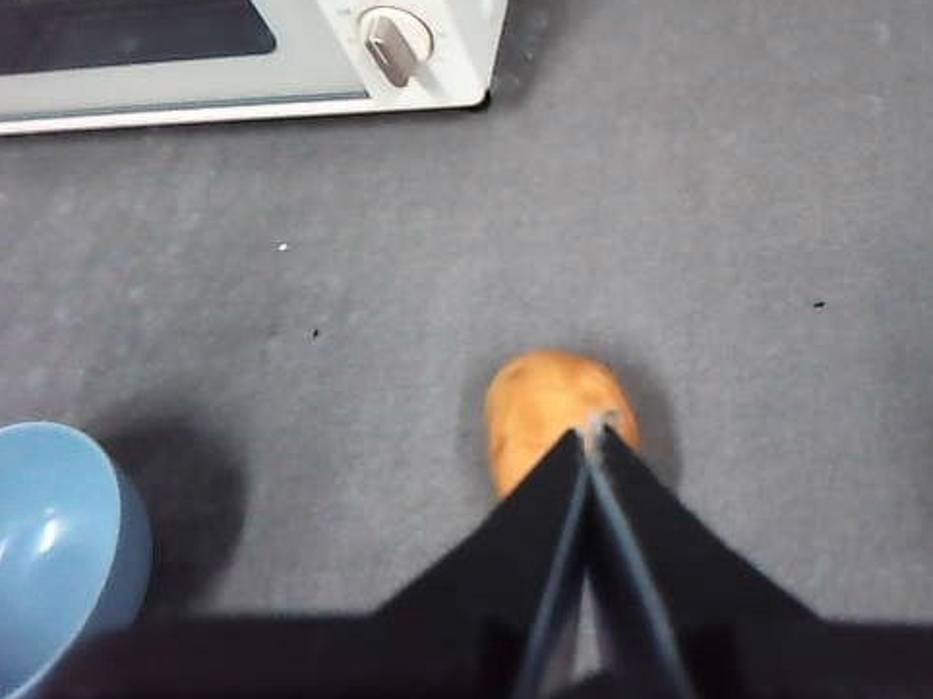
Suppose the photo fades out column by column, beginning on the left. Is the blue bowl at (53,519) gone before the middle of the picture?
yes
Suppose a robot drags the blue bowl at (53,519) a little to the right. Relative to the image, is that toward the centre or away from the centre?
toward the centre
